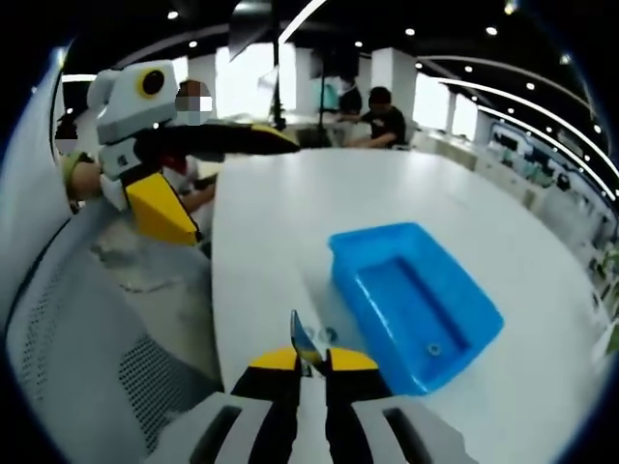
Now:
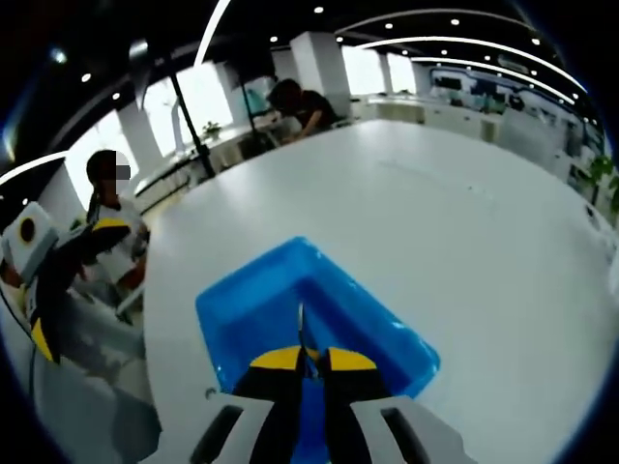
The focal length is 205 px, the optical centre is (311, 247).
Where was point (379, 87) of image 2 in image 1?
[441, 124]
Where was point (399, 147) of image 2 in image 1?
[460, 187]
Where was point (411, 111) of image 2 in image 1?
[465, 157]
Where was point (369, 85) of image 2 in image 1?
[432, 119]
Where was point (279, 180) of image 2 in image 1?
[361, 176]
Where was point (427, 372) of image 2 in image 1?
[498, 326]
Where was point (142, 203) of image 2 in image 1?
hidden
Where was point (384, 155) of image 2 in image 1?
[448, 189]
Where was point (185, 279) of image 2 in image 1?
[271, 225]
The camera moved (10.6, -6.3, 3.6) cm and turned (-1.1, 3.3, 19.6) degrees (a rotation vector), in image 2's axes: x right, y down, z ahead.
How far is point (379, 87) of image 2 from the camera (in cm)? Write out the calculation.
In image 1: (441, 124)
Lens distortion: too large to triangulate
Estimated depth ≈ 350.0 cm
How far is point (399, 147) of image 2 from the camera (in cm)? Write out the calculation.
In image 1: (460, 187)
Lens distortion: too large to triangulate
Estimated depth ≈ 51.3 cm
